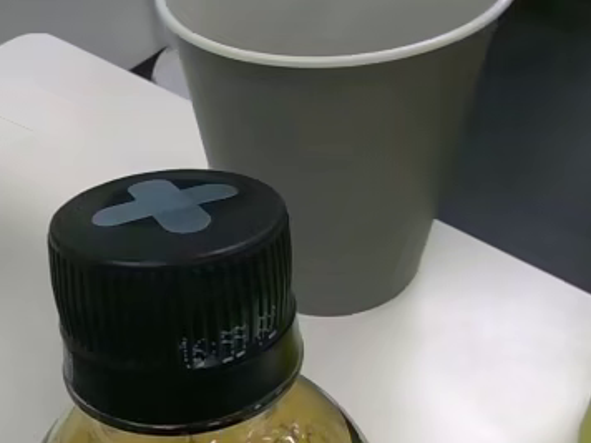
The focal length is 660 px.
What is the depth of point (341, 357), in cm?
47.8
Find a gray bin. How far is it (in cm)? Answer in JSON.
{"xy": [351, 63], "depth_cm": 31.4}
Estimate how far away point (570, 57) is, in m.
1.91
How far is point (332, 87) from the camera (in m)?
0.33
